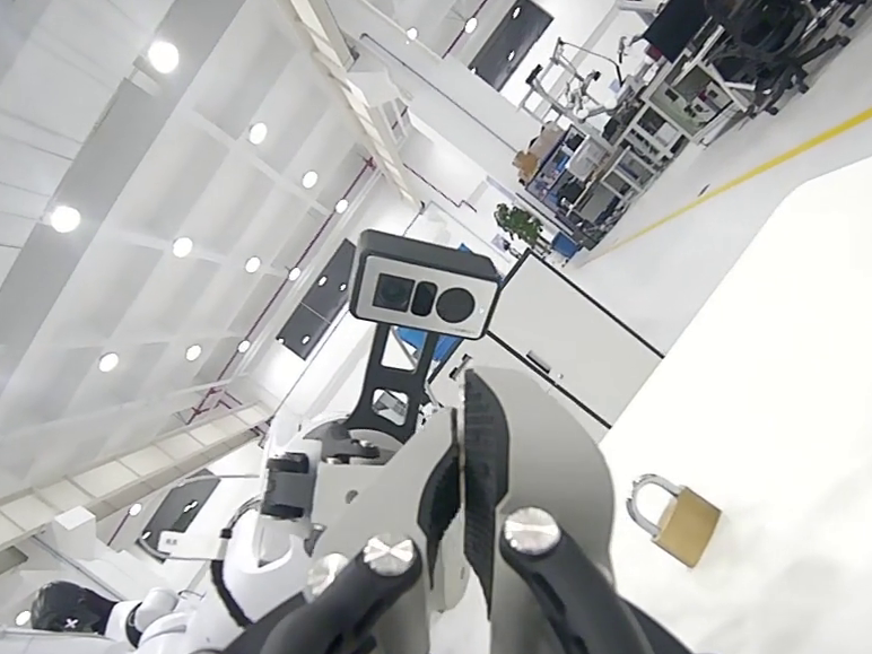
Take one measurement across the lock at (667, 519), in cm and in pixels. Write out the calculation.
Real size ≈ 4.3 cm
Opposite edges: (653, 541), (689, 488)
Size in pixels = sqrt((689 - 653)^2 + (541 - 488)^2) = 64 px
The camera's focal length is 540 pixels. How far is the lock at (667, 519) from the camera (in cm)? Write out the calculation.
Distance from the camera = focal length * real size / size in pixels = 540 * 4.3 / 64 = 36.3 cm
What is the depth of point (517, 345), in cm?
235.1
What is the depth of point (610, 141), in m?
5.51
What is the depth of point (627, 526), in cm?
45.2
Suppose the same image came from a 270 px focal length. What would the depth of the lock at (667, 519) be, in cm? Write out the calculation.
Distance from the camera = focal length * real size / size in pixels = 270 * 4.3 / 64 = 18.1 cm
